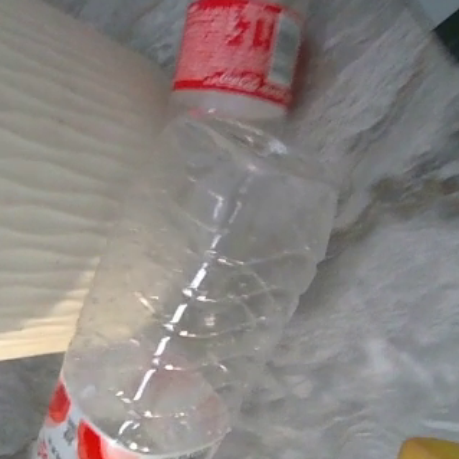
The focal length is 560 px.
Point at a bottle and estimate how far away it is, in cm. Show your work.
Pixel: (241, 55)
Edges: (190, 4), (302, 21)
Size in pixels = sqrt((302 - 190)^2 + (21 - 4)^2) = 113 px
Actual size: about 5.6 cm
Depth = focal length * actual size / size in pixels = 560 * 5.6 / 113 = 27.8 cm
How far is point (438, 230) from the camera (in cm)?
24.8
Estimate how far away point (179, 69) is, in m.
0.287
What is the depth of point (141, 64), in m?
0.316
